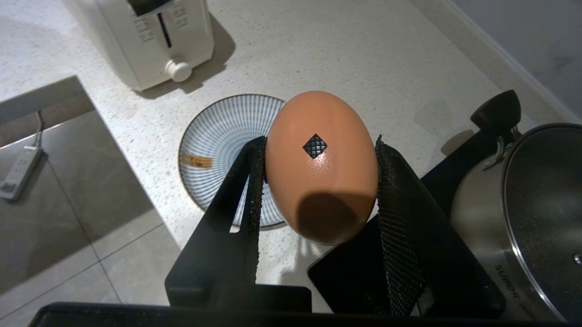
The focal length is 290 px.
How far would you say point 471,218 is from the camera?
303 millimetres

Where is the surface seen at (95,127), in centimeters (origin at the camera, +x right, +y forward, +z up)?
(-85.8, 127.5, 16.7)

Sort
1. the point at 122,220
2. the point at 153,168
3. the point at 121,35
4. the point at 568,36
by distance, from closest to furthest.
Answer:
1. the point at 121,35
2. the point at 153,168
3. the point at 568,36
4. the point at 122,220

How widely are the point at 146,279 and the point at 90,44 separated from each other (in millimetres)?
902

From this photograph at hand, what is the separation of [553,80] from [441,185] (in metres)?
0.32

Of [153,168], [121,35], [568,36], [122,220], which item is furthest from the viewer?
[122,220]

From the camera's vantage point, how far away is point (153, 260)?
1093 millimetres

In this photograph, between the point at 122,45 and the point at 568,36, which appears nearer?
the point at 122,45

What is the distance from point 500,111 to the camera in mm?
320

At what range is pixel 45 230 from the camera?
3.536 ft

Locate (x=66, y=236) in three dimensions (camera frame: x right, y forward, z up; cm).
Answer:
(-83.7, 108.0, -26.1)

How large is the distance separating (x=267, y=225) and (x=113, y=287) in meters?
0.99

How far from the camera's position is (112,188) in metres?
1.18

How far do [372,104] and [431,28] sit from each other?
23.0 cm

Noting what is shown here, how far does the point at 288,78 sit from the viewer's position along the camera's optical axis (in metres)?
0.46

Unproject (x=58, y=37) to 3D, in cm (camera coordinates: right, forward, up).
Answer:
(-33.6, 41.9, 18.6)

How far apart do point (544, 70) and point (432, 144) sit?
0.26m

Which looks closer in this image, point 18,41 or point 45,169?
point 18,41

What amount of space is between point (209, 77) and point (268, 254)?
26.9cm

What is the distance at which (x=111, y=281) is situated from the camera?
1.04 metres

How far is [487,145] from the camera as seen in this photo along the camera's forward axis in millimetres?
431

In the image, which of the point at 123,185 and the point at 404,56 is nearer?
the point at 404,56

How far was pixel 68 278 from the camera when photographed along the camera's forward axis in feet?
3.38
